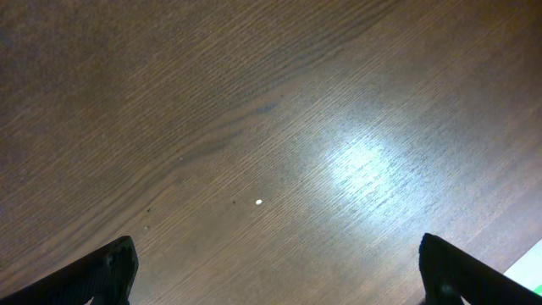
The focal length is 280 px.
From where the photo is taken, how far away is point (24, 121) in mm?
185

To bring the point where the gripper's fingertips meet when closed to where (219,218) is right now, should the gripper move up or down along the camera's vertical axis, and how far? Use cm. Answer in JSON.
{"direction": "down", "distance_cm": 2.3}

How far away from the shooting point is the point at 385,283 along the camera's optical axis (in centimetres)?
31.1

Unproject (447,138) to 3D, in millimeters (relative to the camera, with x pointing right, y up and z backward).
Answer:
(188, 14, -286)

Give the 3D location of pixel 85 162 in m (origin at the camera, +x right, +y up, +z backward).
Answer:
(-0.134, -0.008, -0.200)

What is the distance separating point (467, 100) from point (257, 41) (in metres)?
0.228

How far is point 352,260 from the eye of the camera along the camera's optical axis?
0.290 m

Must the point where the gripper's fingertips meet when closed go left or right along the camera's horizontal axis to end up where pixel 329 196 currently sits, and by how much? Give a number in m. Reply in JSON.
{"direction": "right", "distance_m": 0.059}

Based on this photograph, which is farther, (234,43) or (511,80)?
(511,80)

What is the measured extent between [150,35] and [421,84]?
24.1 centimetres

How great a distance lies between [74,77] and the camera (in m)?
0.186

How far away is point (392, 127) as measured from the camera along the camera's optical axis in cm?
26.5

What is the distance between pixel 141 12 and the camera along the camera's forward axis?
189mm

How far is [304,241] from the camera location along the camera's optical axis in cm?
26.8

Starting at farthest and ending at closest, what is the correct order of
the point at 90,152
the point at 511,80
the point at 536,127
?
the point at 536,127
the point at 511,80
the point at 90,152

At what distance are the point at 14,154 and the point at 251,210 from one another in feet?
0.582

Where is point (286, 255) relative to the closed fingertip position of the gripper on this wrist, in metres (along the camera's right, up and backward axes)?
(0.018, -0.066, -0.171)

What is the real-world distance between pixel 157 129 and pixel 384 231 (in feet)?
0.807

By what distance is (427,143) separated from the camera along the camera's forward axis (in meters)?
0.280

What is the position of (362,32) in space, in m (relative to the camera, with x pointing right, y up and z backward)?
(0.081, 0.102, -0.235)

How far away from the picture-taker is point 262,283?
0.266m

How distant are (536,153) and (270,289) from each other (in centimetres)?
35.2

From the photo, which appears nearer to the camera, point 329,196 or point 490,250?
point 329,196

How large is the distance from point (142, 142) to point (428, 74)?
26.4 cm

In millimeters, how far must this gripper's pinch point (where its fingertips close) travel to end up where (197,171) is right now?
143

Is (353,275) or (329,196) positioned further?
(353,275)

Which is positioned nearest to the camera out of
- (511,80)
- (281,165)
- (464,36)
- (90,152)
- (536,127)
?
(90,152)
